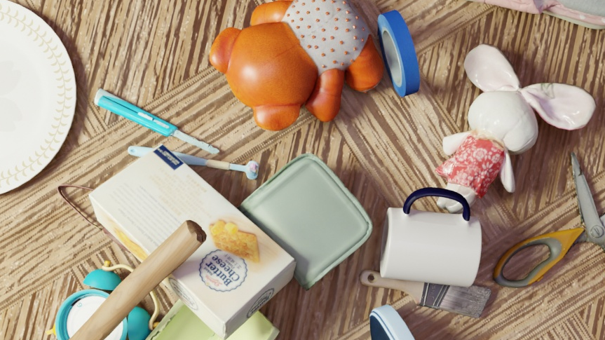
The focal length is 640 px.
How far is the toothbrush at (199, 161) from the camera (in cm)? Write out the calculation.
Opposite edges: (129, 146), (258, 172)
Physical span across the line of sight ~ 15.5 cm
Apparent span = sqrt((258 - 129)**2 + (172 - 146)**2) = 132 px
Distance = focal length * physical span / apparent span = 640 * 15.5 / 132 = 75.2 cm
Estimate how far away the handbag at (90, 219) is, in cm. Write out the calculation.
Opposite edges: (58, 186), (126, 250)
Physical span across the line of sight ~ 10.9 cm
Apparent span = sqrt((126 - 58)**2 + (250 - 186)**2) = 93 px
Distance = focal length * physical span / apparent span = 640 * 10.9 / 93 = 75.0 cm
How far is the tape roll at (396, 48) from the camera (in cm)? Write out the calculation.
Opposite edges: (388, 11), (409, 94)
Physical span across the line of sight ~ 9.7 cm
Apparent span = sqrt((409 - 388)**2 + (94 - 11)**2) = 86 px
Distance = focal length * physical span / apparent span = 640 * 9.7 / 86 = 72.2 cm
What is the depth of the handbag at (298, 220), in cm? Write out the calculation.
Opposite edges: (275, 173), (345, 259)
Physical span across the line of sight ~ 12.4 cm
Apparent span = sqrt((345 - 275)**2 + (259 - 173)**2) = 111 px
Distance = focal length * physical span / apparent span = 640 * 12.4 / 111 = 71.5 cm
